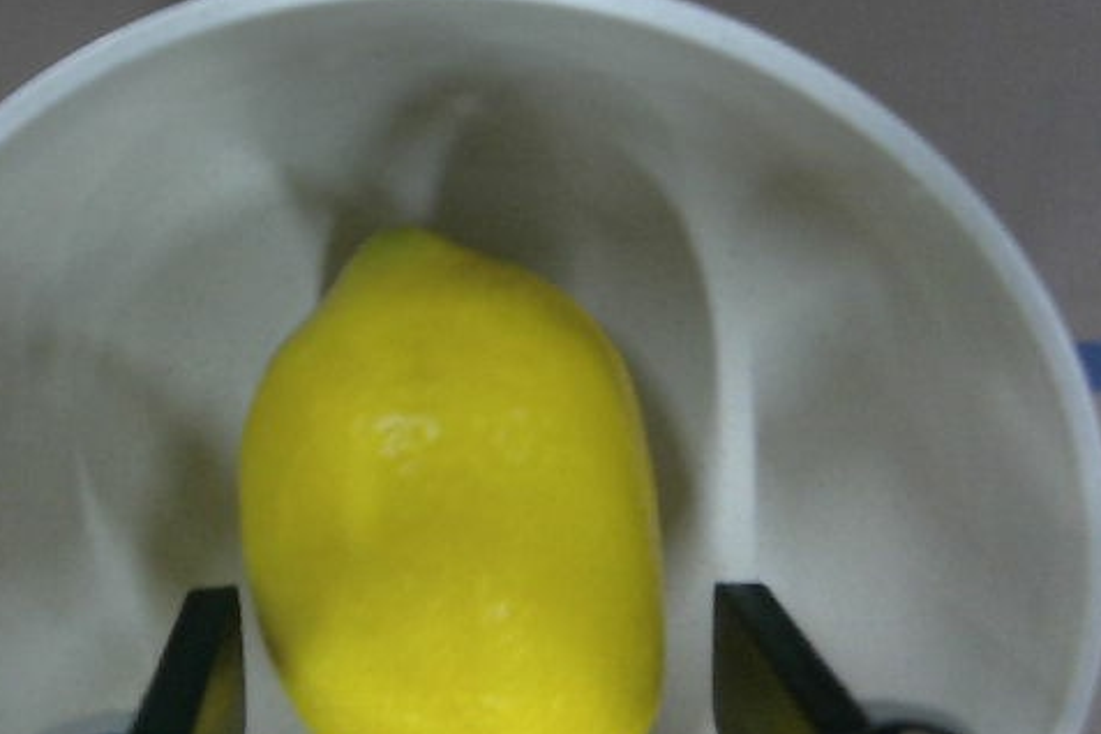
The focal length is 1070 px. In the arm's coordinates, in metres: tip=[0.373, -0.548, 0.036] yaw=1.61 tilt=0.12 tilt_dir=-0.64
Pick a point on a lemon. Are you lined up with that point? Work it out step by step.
Lemon: pixel (448, 525)
Spot straight below the gripper: (473, 633)
Error right in the image: about -0.002 m
Error up in the image: about 0.027 m
Image right, in the arm's axes = (cos(yaw), sin(yaw)) = (cos(1.61), sin(1.61)) = (-0.039, 0.999)
Image up, in the arm's axes = (-sin(yaw), cos(yaw)) = (-0.999, -0.039)
Move = error right * image right + error up * image up = -0.002 * (-0.039, 0.999) + 0.027 * (-0.999, -0.039) = (-0.027, -0.003) m
Goal = tip + move = (0.373, -0.548) + (-0.027, -0.003) = (0.346, -0.551) m
Distance to move = sqrt((-0.027)^2 + (-0.003)^2) = 0.027 m
Lined up (within 0.02 m)? 0.027 >= 0.02, so no
